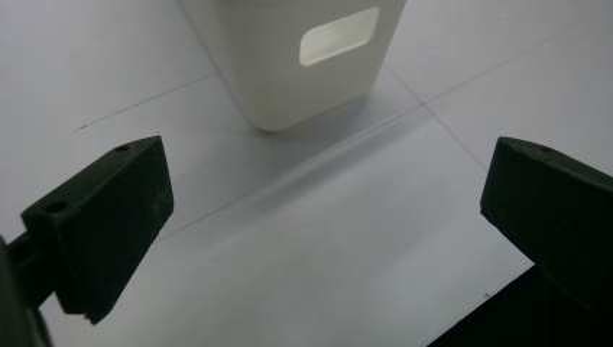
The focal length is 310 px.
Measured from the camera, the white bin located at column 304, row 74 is 15.2 cm away.
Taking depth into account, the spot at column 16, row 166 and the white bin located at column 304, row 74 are 17.4 cm apart.
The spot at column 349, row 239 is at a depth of 16.4 cm.
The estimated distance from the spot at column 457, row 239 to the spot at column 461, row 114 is 8.4 cm.
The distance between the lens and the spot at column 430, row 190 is 17.8 cm.
